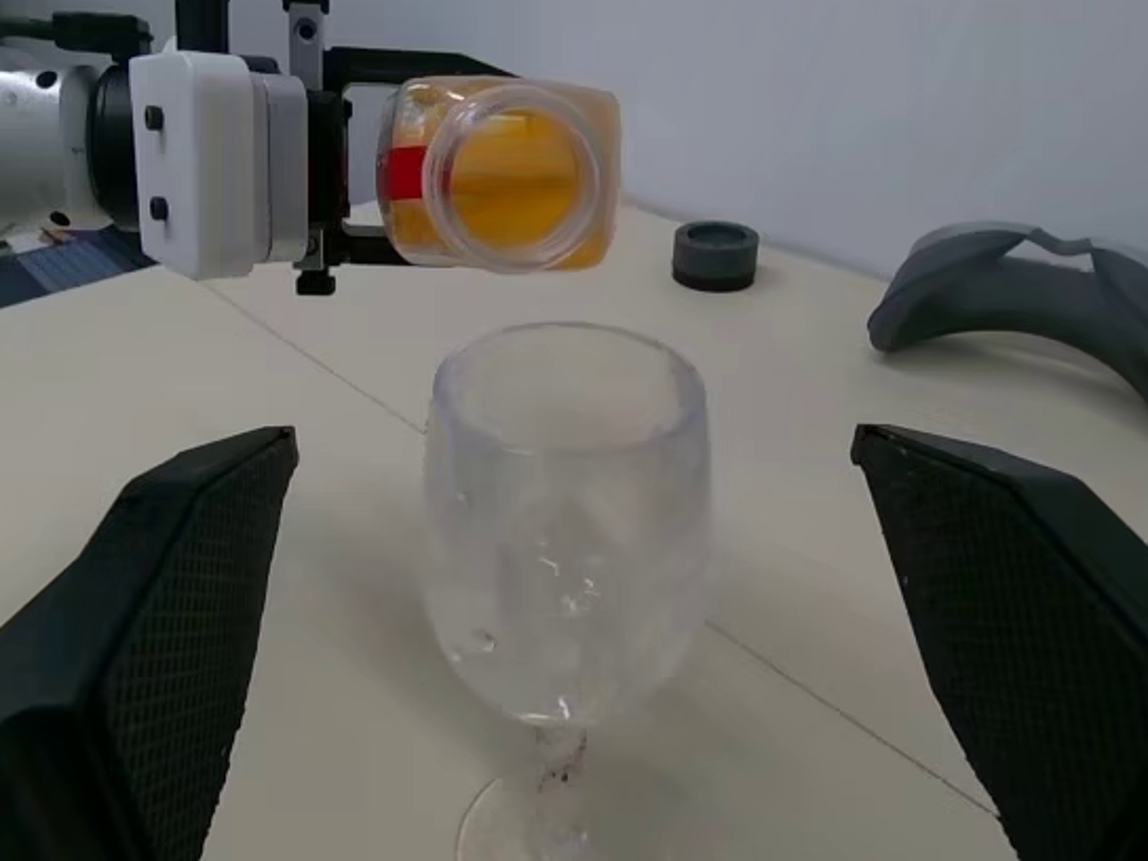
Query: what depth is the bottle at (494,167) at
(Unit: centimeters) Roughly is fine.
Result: I'd estimate 19 cm.
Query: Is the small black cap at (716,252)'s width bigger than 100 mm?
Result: no
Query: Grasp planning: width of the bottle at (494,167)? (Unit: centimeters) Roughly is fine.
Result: I'd estimate 6 cm.
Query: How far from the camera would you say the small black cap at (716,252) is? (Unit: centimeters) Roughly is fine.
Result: That's 62 cm.
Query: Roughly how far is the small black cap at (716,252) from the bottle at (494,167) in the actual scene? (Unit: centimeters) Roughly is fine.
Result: approx 47 cm
